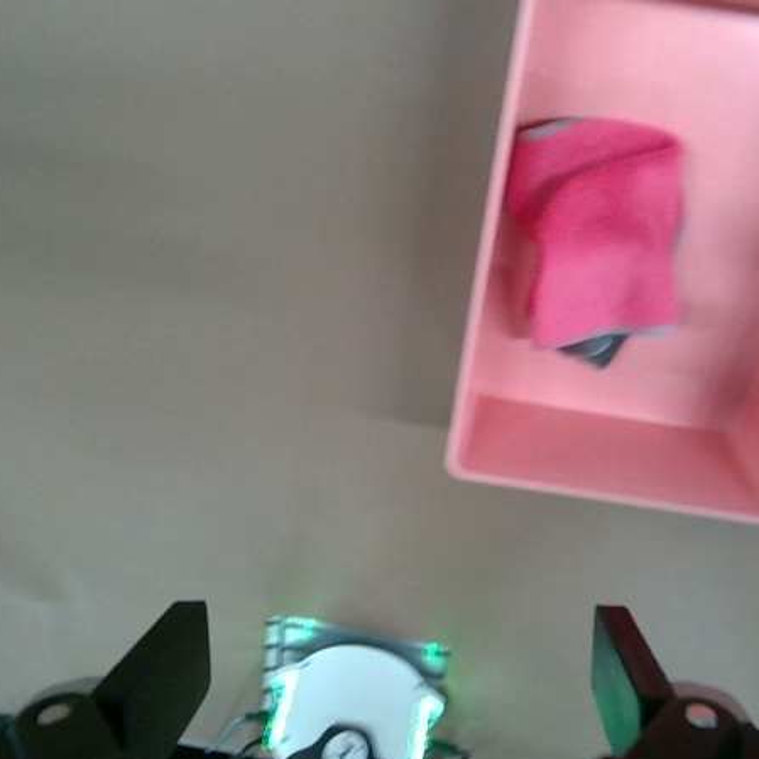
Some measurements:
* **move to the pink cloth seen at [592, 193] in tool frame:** 0.102 meters to the right, then 0.149 meters up, then 0.269 meters forward
